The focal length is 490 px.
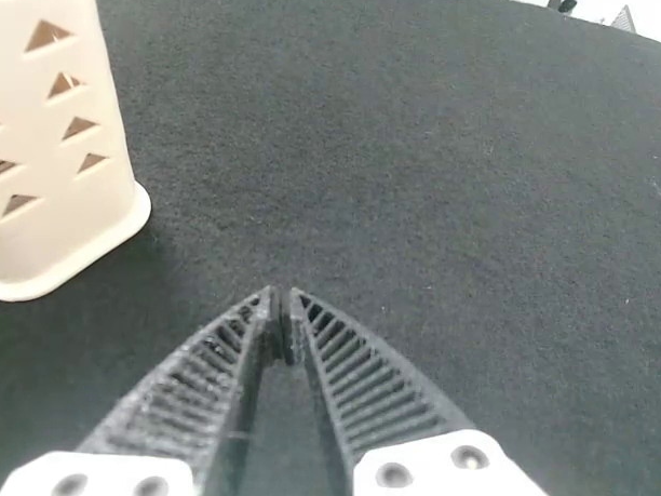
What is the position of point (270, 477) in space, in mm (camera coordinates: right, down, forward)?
(-19, 74, 161)

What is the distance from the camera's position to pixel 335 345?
0.368 feet

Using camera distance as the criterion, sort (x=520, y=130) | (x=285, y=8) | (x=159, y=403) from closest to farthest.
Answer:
(x=159, y=403) → (x=520, y=130) → (x=285, y=8)

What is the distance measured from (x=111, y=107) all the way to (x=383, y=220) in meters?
0.12

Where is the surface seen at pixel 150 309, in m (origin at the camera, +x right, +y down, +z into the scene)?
(-0.069, 0.024, 0.187)

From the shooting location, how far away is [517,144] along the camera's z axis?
0.27 metres

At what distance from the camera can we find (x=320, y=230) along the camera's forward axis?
219 millimetres

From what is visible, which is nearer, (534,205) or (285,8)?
(534,205)

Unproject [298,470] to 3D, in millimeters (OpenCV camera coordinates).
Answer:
(-11, 73, 163)

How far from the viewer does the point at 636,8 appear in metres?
1.03

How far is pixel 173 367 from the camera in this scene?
0.10 metres

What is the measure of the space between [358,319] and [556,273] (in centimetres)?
9.5

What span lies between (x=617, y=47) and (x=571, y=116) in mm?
96

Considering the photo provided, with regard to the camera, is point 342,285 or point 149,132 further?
point 149,132

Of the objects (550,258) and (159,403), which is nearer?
(159,403)

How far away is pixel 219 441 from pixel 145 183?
16.0 cm

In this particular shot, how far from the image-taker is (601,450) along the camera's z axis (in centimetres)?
18.1

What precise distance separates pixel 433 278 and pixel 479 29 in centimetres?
20.2

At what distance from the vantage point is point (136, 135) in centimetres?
23.6

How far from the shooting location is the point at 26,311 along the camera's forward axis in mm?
180

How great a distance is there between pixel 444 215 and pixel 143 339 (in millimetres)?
142

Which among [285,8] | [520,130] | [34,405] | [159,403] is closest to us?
[159,403]

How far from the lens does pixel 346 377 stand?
101mm
